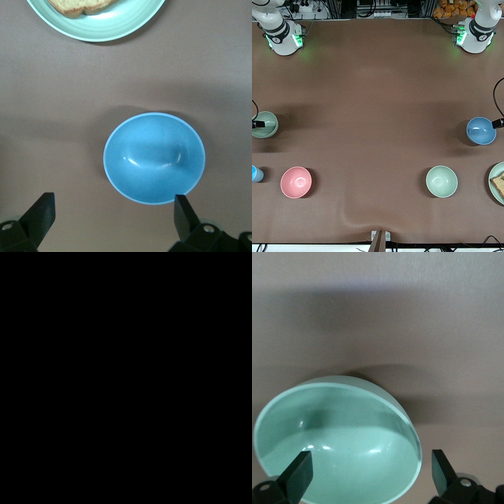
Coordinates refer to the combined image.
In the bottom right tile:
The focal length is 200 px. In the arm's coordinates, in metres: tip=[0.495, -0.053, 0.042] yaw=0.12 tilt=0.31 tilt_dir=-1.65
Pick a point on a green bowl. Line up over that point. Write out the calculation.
Green bowl: pixel (337, 441)
Where the gripper would land: (377, 420)
Error right in the picture ≈ -0.044 m
Error up in the picture ≈ -0.027 m
Picture right, in the arm's axes = (cos(yaw), sin(yaw)) = (cos(0.12), sin(0.12)) = (0.993, 0.120)
Picture up, in the arm's axes = (-sin(yaw), cos(yaw)) = (-0.120, 0.993)
Move = error right · picture right + error up · picture up = -0.044 · (0.993, 0.120) + (-0.027) · (-0.120, 0.993) = (-0.040, -0.032) m
Goal = tip + move = (0.495, -0.053) + (-0.040, -0.032) = (0.455, -0.085) m
Distance to move = √((-0.040)² + (-0.032)²) = 0.051 m
Already lined up (within 0.02 m)? 0.051 ≥ 0.02, so no
